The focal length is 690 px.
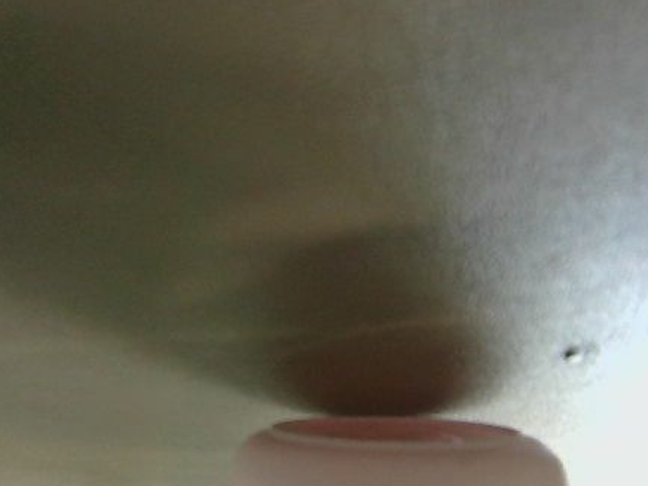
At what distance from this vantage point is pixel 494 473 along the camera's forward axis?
0.339 ft

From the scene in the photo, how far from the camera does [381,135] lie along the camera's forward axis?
63mm

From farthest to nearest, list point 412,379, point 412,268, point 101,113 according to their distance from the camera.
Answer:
point 412,379
point 412,268
point 101,113

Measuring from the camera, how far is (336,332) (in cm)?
10.5

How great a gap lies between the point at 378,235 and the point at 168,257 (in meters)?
0.027

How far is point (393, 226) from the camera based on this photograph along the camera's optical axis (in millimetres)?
77

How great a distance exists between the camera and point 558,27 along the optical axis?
5.1 centimetres

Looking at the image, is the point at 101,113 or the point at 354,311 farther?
the point at 354,311

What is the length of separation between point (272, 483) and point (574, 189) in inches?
2.62

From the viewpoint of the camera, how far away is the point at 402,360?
4.53 inches

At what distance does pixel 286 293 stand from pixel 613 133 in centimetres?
4.7

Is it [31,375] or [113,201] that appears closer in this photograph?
[113,201]

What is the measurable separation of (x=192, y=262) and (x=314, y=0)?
0.045m

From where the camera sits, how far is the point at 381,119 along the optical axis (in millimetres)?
60

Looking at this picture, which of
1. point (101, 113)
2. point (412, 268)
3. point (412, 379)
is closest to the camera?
point (101, 113)

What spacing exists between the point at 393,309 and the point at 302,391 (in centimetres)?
4.3

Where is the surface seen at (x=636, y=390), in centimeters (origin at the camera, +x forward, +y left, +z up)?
(12.5, -5.5, -2.6)

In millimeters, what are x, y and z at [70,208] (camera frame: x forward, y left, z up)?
(76, 28, 4)

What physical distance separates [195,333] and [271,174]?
0.048 m

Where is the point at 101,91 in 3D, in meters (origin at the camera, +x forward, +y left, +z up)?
(0.058, 0.019, 0.013)

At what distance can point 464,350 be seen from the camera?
0.110 metres

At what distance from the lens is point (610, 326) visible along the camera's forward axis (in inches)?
3.92

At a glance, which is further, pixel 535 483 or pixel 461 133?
pixel 535 483
